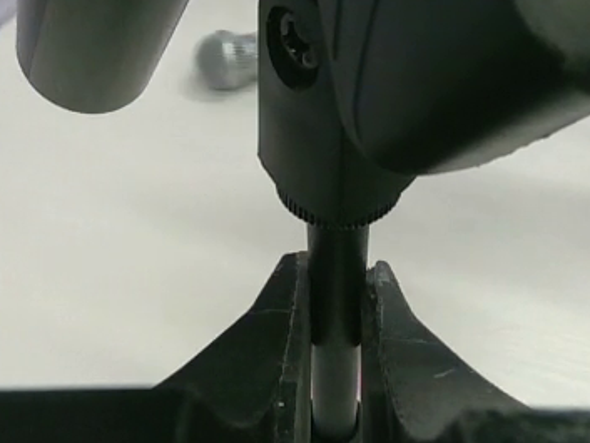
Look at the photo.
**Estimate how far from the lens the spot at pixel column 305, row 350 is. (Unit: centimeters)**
10.7 centimeters

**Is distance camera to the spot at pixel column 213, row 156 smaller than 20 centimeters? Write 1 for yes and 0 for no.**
0

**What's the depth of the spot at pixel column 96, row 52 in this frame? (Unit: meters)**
0.131 meters

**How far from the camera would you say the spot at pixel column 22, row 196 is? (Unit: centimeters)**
50.2 centimeters

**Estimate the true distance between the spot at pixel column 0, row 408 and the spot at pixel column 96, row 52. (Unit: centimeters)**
10.8 centimeters

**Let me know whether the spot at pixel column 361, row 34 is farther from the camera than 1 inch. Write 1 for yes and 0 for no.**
1

